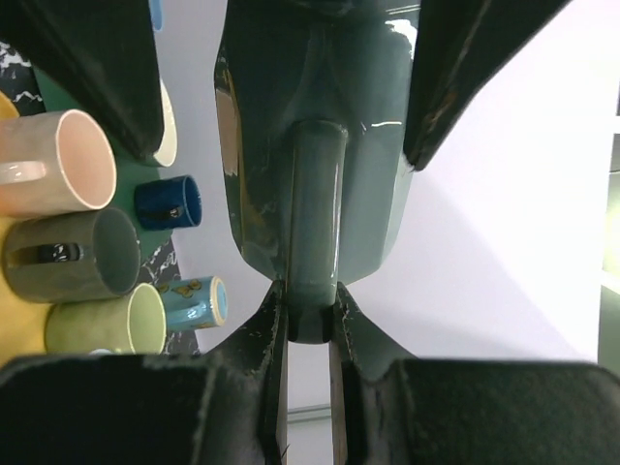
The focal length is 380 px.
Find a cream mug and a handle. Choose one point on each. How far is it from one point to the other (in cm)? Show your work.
Cream mug: at (121, 325), depth ≈ 36.5 cm
Handle: at (320, 140), depth ≈ 10.9 cm
Difference across the image ≈ 21.9 cm
Depth difference = 36.5 - 10.9 = 25.6 cm
Distance = √(difference across the image² + depth difference²) = √(21.9² + 25.6²) = 33.7 cm
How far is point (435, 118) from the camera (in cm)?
8.0
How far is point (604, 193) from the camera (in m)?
0.797
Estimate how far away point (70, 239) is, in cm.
32.5
